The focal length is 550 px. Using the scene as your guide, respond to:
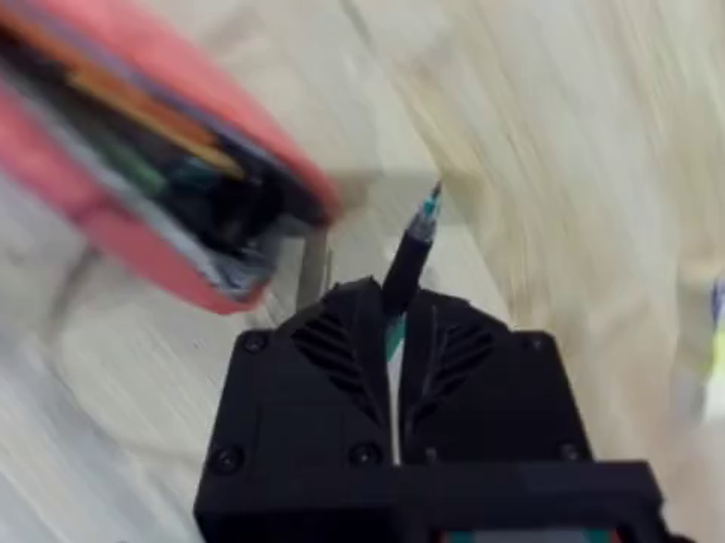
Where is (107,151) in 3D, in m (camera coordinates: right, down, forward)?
(-0.110, -0.052, 0.245)

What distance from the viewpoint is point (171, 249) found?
0.705 ft

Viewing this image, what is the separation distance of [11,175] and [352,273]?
168mm

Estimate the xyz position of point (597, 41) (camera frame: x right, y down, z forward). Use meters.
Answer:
(0.139, -0.137, 0.319)

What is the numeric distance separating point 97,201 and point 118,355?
12.0 centimetres

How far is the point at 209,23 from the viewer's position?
0.911 ft

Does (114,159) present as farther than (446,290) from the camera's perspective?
No

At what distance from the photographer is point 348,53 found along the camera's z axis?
0.29m

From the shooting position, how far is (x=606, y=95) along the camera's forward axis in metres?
0.33

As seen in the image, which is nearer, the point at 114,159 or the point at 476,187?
the point at 114,159

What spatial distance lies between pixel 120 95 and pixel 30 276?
105 millimetres

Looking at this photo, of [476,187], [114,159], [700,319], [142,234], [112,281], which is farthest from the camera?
[700,319]

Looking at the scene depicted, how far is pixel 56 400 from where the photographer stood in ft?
0.98

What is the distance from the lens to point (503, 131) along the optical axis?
31.8cm

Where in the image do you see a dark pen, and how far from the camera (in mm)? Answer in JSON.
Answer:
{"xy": [410, 248], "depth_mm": 200}

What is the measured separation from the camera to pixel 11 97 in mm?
194

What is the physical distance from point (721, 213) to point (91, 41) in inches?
14.81

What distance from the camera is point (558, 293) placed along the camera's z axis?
0.35m
